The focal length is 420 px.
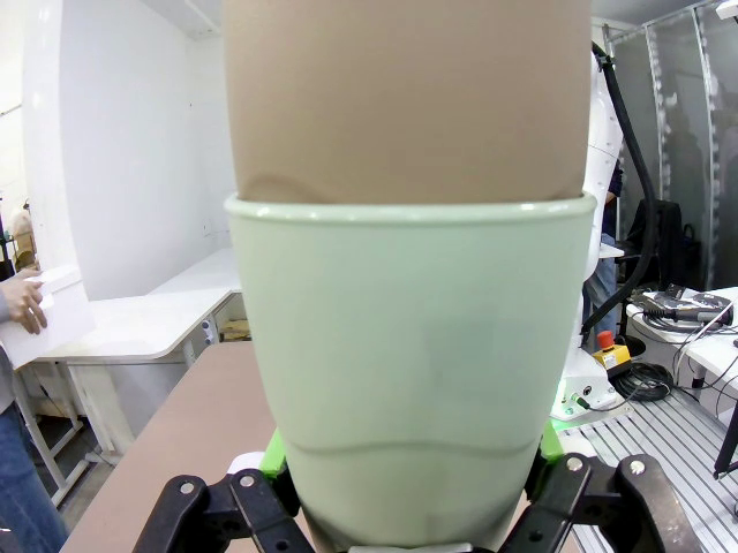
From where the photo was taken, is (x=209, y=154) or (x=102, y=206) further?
(x=209, y=154)

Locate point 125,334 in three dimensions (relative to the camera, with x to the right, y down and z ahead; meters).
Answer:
(-0.737, 0.146, 1.103)

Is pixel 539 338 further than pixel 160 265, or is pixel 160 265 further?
pixel 160 265

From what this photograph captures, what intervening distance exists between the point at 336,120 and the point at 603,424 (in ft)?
2.825

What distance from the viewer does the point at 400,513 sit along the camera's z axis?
3.31 inches

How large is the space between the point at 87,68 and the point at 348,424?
235.5 centimetres

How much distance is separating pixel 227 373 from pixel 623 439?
0.801 m

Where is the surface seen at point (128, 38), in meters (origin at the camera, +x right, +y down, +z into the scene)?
(-1.481, -1.516, 1.934)

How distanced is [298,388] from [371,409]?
0.60 inches

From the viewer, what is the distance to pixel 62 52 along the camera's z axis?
4.390ft

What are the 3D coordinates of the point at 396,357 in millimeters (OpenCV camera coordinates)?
(4, 12, 69)

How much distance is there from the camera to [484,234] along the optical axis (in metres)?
0.061

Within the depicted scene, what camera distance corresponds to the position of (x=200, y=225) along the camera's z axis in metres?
3.103

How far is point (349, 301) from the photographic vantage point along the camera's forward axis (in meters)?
0.067

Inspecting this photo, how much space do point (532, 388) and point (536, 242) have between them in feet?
0.101

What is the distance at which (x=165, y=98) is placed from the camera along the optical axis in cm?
252.4

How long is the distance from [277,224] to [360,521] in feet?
0.229

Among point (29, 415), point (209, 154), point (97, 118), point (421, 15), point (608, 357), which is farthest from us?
point (209, 154)

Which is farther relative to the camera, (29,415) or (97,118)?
(97,118)

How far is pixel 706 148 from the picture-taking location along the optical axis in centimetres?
230.7

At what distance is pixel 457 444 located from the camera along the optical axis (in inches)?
3.02

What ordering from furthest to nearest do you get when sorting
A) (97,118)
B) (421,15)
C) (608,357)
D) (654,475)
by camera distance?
(97,118) > (608,357) > (654,475) > (421,15)

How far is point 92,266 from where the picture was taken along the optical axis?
1691 mm
